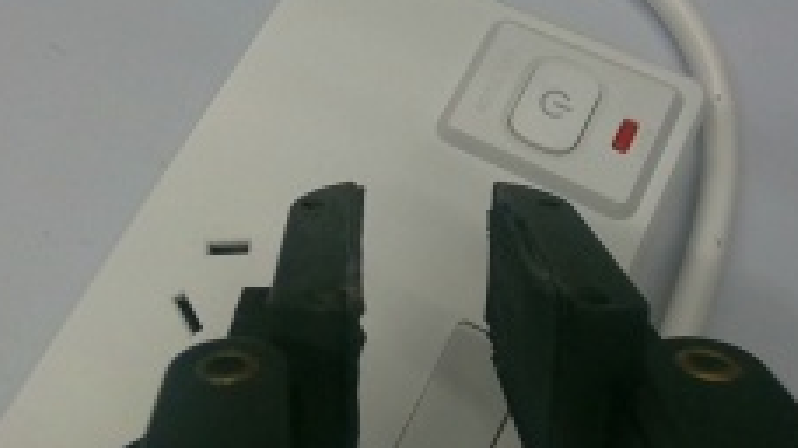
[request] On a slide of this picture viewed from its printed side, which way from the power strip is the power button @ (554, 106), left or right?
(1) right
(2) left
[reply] 1
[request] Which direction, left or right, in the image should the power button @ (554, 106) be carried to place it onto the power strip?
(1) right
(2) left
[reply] 2
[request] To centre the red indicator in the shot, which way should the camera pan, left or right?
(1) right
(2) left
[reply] 1
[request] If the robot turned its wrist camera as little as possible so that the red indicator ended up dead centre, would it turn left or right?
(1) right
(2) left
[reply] 1
